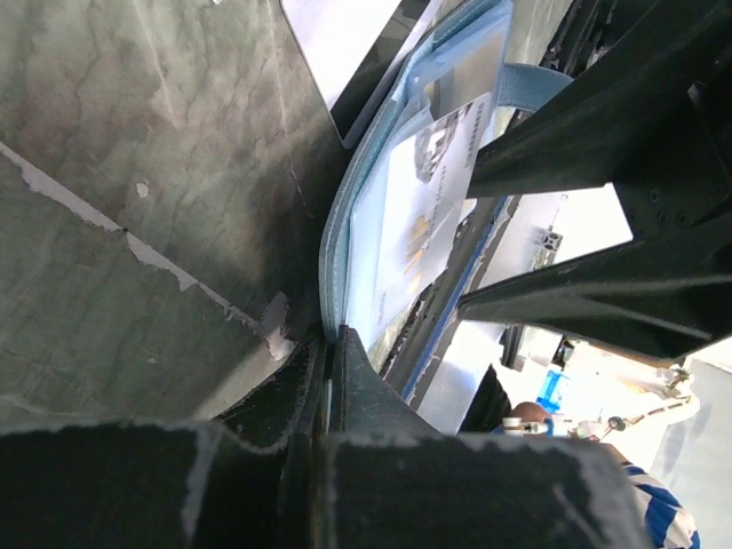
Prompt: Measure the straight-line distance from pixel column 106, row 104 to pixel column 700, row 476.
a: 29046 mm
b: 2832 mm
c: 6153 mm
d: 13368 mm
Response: b

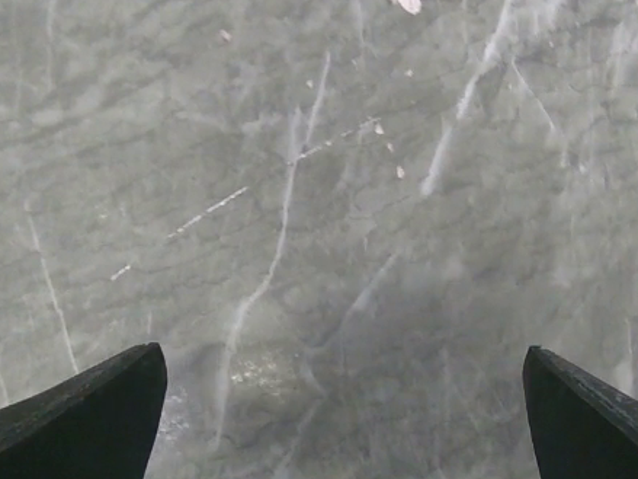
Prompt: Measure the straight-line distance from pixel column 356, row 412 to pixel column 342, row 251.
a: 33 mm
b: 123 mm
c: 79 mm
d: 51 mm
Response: d

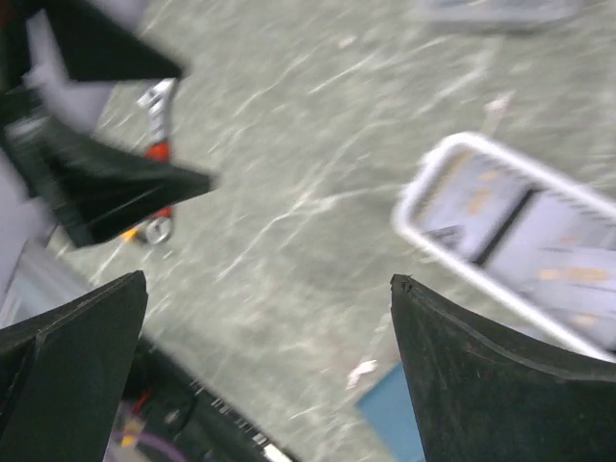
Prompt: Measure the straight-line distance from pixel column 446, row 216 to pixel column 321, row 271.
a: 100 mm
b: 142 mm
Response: b

